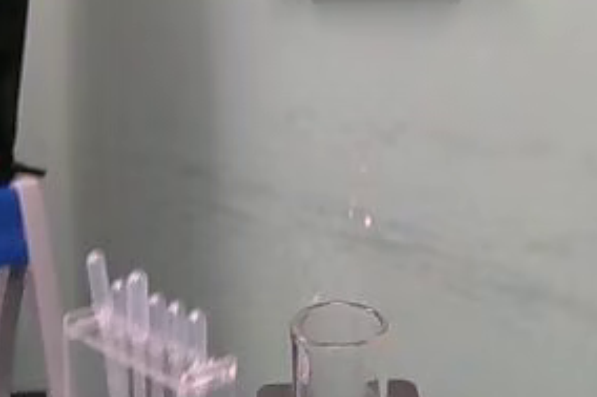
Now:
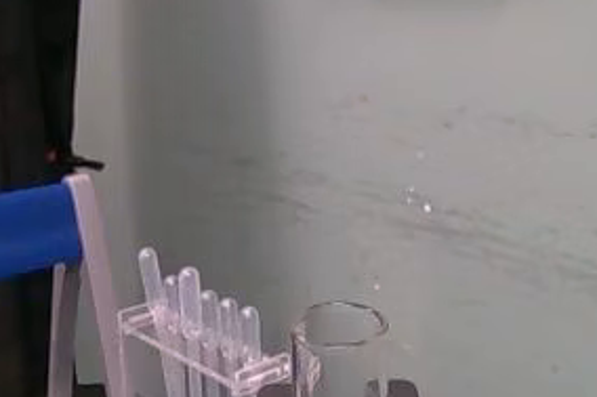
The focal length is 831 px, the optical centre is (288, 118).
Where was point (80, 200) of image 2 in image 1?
[27, 204]
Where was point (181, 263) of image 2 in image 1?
[129, 268]
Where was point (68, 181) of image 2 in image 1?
[15, 186]
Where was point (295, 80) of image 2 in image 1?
[242, 93]
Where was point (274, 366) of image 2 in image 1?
[218, 370]
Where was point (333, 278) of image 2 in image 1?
[273, 288]
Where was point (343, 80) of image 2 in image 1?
[289, 95]
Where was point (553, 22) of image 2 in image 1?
[493, 45]
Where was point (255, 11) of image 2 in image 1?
[204, 24]
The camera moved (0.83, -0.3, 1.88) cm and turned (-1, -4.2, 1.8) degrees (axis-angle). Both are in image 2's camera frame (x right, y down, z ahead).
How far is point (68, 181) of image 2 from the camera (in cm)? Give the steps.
Match in image 1: (15, 186)
Lens distortion: small
Without the rotation = (15, 186) rotated by (1, 4.2, -1.8) degrees = (83, 178)
Disparity in x = 83 - 68 = 15 px
Pixels from centre = 83 - 288 = -205 px
Depth = (focal length × move right - pixels from centre × move ahead) / disparity = (831 × 0.83 - (-205) × 1.88) / 15 = (689.73 - (-385.4)) / 15 = 1075.13 / 15 = 71.7 cm
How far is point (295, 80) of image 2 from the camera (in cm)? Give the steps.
Match in image 1: (242, 93)
Lens distortion: small
Without the rotation = (242, 93) rotated by (1, 4.2, -1.8) degrees = (302, 79)
Disparity in x = 302 - 295 = 7 px, too small to triangulate
Depth by eye ≈ 103.7 cm
